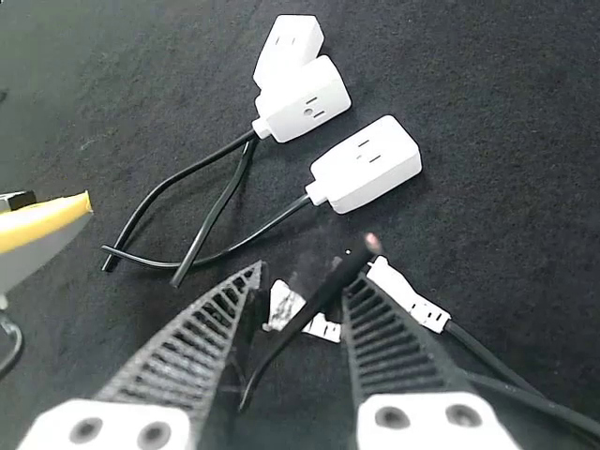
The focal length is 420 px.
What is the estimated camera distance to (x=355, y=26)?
0.909 ft

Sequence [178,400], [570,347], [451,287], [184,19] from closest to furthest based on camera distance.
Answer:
[178,400]
[570,347]
[451,287]
[184,19]

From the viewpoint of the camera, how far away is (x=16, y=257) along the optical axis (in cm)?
16.7

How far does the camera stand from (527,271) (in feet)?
0.572

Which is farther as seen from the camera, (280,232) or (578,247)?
(280,232)

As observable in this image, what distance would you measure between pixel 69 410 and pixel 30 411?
20.4 cm

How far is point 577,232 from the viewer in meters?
0.174

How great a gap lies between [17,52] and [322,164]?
0.422 metres

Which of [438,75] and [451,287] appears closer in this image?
[451,287]

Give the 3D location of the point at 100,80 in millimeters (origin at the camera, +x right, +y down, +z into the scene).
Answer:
(-165, -118, 365)

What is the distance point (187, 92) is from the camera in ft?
1.023

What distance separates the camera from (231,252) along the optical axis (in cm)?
23.0

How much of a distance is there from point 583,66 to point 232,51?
0.221 m

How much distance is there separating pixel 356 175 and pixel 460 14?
0.129 meters

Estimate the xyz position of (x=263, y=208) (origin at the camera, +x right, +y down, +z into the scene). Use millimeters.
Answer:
(-17, -6, 237)

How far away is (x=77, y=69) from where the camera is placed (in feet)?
1.274

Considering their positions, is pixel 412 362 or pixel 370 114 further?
pixel 370 114

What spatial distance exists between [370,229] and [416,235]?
0.072 ft

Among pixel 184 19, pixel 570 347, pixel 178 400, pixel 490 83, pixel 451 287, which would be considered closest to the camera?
pixel 178 400

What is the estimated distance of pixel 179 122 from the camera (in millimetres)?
299

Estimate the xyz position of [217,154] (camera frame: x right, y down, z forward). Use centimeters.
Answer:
(-4.8, -3.9, 26.1)

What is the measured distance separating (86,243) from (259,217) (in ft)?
0.410

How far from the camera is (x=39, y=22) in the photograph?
47.0 cm
